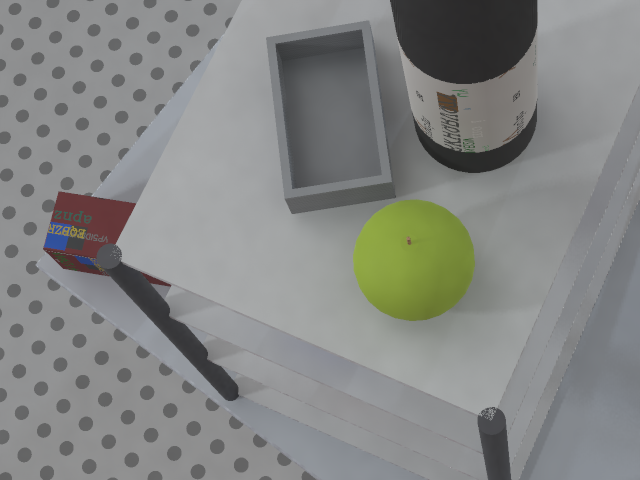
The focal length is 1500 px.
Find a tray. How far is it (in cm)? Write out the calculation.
Location: (330, 118)
Opposite edges: (316, 29), (341, 206)
Apparent size = sqrt((341 - 316)^2 + (206 - 29)^2) = 179 px
Real size ≈ 12.9 cm
Distance from the camera = focal length * real size / apparent size = 1500 * 12.9 / 179 = 108.1 cm
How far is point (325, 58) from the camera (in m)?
1.102
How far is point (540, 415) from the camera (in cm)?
145.5
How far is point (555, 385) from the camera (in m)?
1.462
